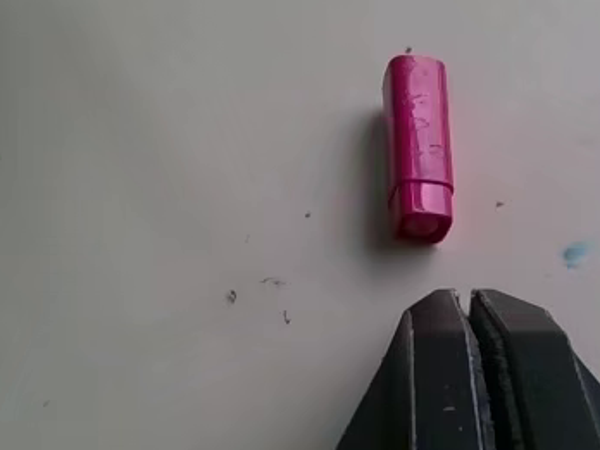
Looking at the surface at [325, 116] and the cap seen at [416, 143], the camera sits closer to the cap seen at [416, 143].
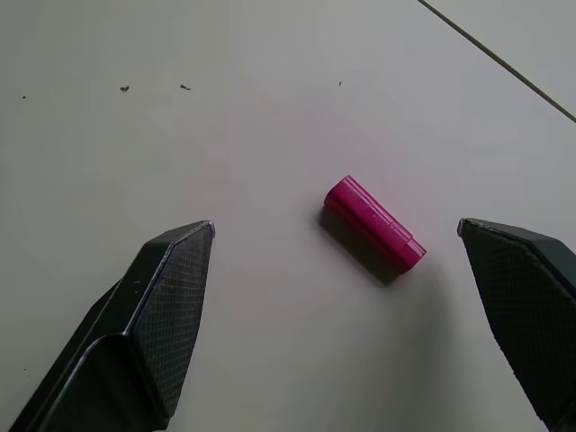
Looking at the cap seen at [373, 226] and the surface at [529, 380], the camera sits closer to the surface at [529, 380].
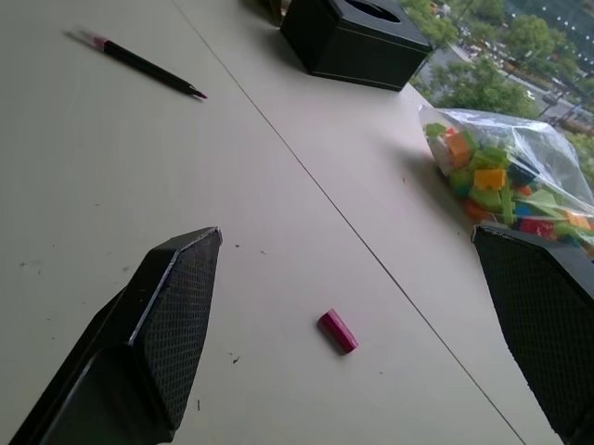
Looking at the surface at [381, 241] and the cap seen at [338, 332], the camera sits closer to the cap seen at [338, 332].
